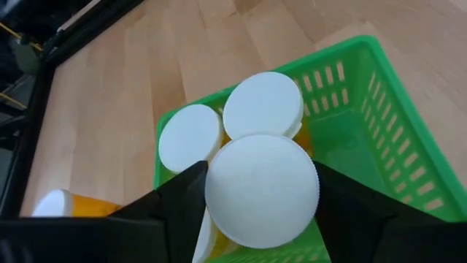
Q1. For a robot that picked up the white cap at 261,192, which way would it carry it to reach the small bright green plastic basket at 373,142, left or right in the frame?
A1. Right

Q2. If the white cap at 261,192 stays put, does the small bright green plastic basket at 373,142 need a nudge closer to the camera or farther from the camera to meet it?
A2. Closer

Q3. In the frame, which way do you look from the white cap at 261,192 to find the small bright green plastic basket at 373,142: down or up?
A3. Up

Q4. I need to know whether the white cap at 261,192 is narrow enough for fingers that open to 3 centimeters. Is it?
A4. No

